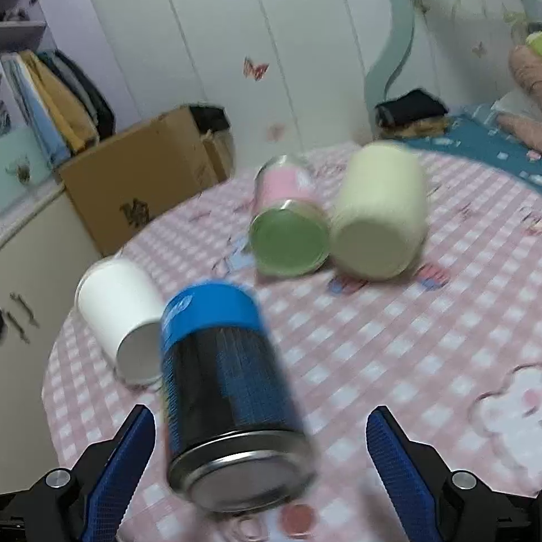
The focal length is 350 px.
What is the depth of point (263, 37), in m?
1.222
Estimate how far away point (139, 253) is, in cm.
43.7
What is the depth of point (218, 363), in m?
0.147
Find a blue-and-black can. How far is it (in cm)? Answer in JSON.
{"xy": [241, 451], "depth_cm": 11.7}
